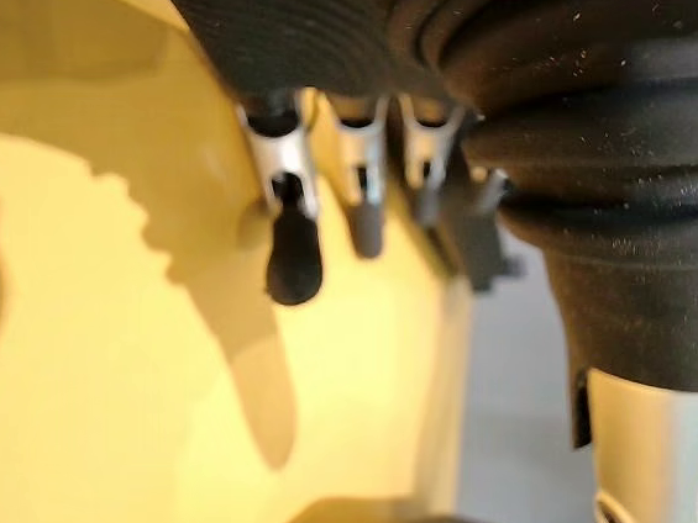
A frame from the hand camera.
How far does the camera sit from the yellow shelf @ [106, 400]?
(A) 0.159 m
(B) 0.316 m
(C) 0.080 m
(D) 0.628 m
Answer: (C)
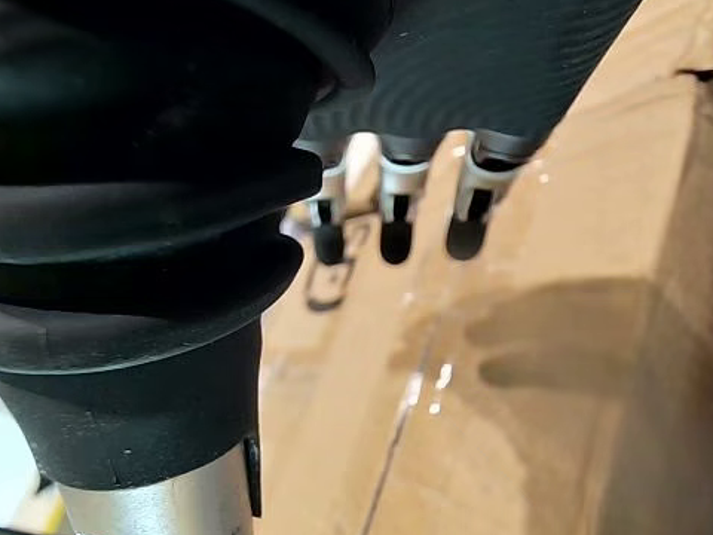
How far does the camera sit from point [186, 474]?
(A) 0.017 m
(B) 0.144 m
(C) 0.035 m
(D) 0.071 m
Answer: (D)
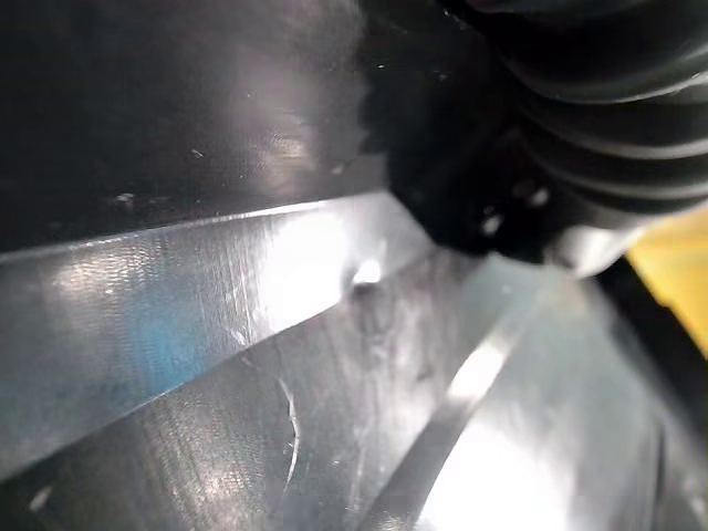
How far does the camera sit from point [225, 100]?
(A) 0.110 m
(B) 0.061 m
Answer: (B)
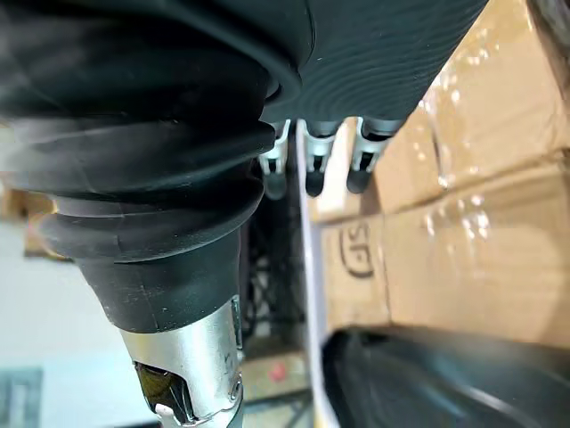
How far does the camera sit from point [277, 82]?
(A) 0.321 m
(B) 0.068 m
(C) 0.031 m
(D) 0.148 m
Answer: (B)
